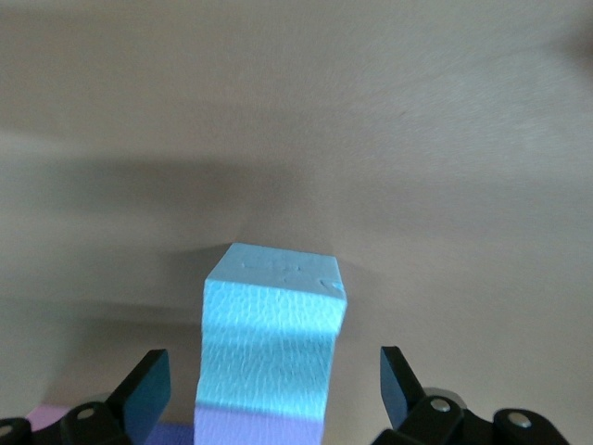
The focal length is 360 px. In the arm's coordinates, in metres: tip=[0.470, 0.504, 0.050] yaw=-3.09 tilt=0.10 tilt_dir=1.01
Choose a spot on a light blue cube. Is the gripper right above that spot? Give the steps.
Light blue cube: at (273, 324)
Going straight down, the gripper lands at: (275, 354)
Gap right in the image: about 0.001 m
Gap up in the image: about 0.021 m
Image right, in the arm's axes = (cos(yaw), sin(yaw)) = (cos(-3.09), sin(-3.09)) = (-0.999, -0.052)
Image up, in the arm's axes = (-sin(yaw), cos(yaw)) = (0.052, -0.999)
Move = gap right * image right + gap up * image up = 0.001 * (-0.999, -0.052) + 0.021 * (0.052, -0.999) = (0.000, -0.021) m
New position = tip + move = (0.470, 0.504) + (0.000, -0.021) = (0.470, 0.483) m
Distance to move = sqrt(0.000^2 + (-0.021)^2) = 0.021 m
Lined up (within 0.02 m)? 0.021 >= 0.02, so no
